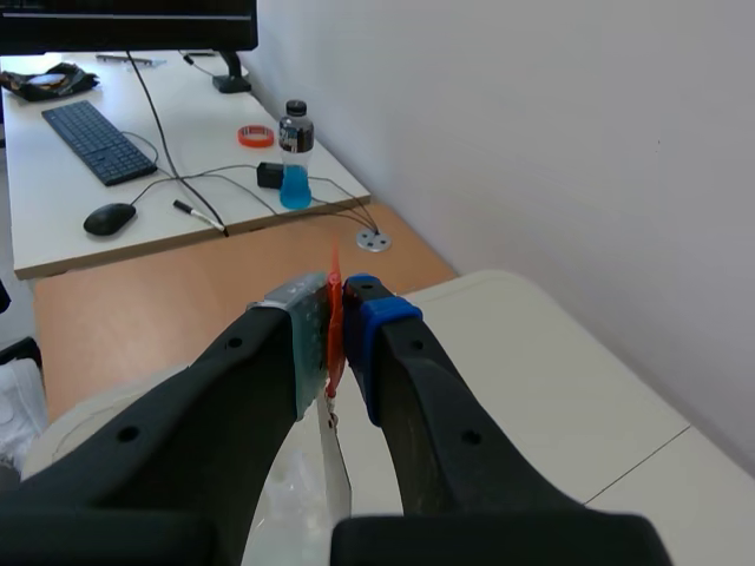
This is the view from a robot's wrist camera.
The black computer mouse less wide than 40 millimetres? no
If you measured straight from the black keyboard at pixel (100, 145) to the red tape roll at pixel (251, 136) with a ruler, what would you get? around 352 millimetres
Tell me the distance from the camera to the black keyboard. around 1072 millimetres
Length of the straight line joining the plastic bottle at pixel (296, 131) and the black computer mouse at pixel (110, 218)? around 390 millimetres
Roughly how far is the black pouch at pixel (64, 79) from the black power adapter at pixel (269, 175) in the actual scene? around 758 millimetres
